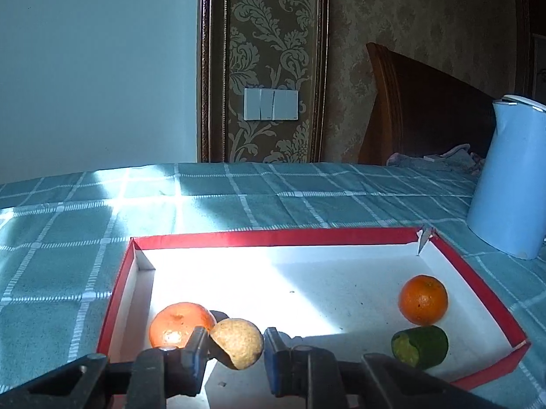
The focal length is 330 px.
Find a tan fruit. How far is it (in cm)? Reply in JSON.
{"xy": [239, 337], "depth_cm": 15.3}
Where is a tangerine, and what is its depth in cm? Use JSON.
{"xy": [422, 302], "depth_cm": 23.1}
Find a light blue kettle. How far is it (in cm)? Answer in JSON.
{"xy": [510, 189], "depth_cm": 34.1}
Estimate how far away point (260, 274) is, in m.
0.300
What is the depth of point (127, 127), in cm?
75.1
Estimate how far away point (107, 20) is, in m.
0.589
